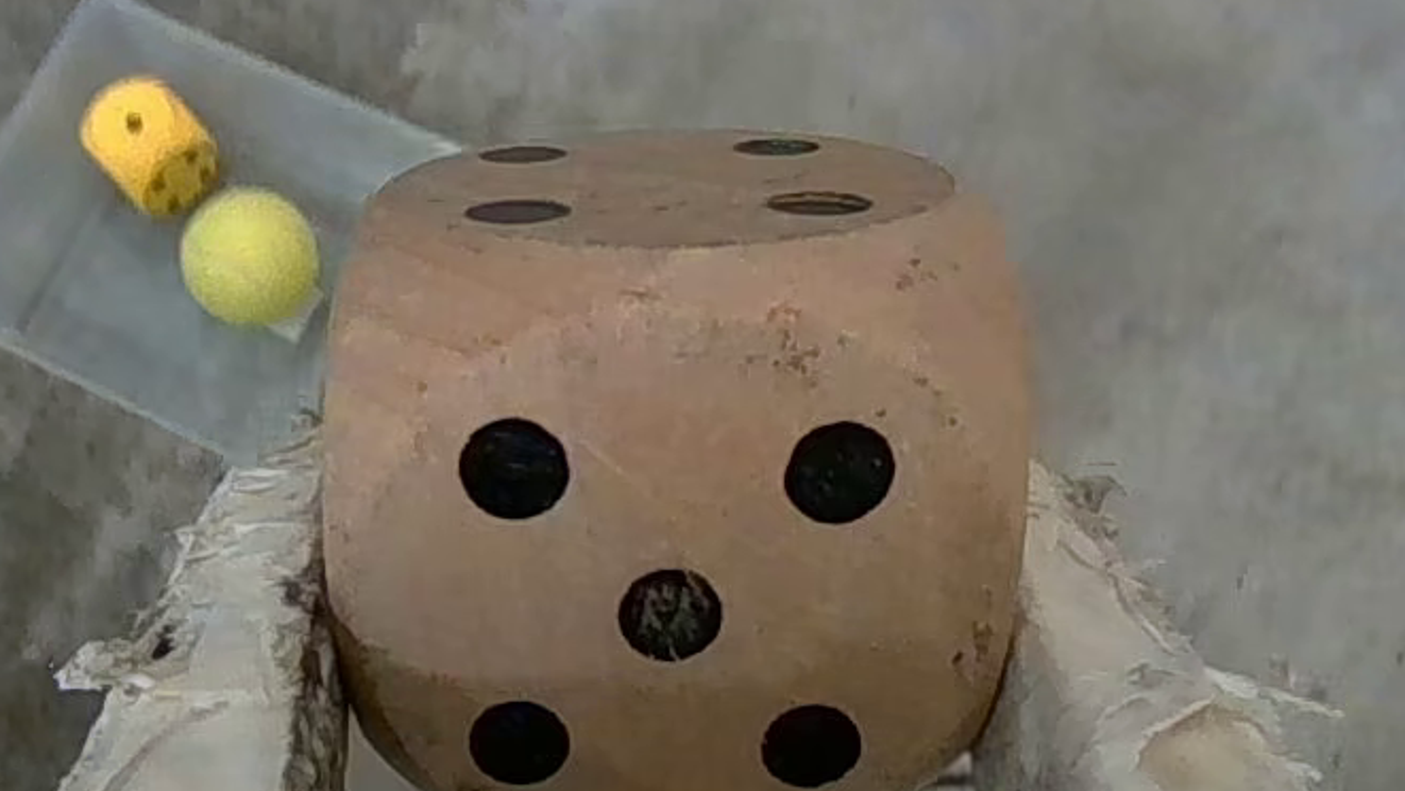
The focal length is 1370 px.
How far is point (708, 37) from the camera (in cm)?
71.4
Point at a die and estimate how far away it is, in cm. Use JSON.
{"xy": [147, 139], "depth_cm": 66.5}
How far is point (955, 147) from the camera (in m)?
0.695
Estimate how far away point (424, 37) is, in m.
0.725
